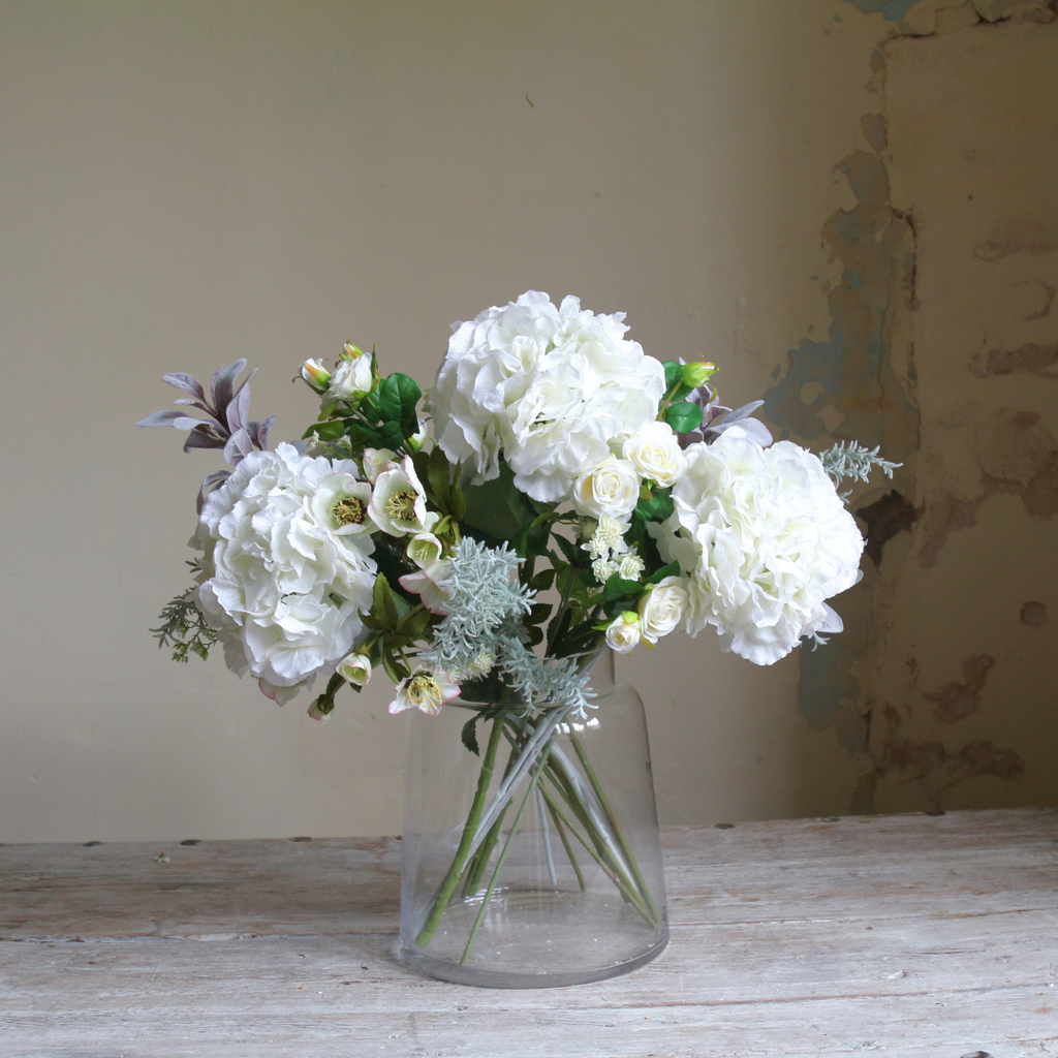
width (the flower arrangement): 0.44 m
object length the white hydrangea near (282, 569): 0.16 m
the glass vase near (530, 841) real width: 0.19 m
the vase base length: 0.20 m
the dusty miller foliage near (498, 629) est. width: 0.08 m
